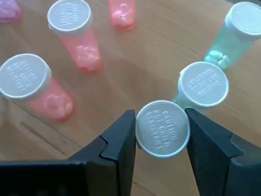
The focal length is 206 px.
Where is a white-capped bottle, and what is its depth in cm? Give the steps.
Pixel: (163, 128)
Edge pixels: (162, 100), (162, 157)
Size in pixels = 157 - 100 = 57 px
Actual size ≈ 2.6 cm
Distance from the camera = focal length * actual size / size in pixels = 206 * 2.6 / 57 = 9.4 cm
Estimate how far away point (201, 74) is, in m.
0.112
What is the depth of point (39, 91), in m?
0.107
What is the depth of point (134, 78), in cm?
17.9
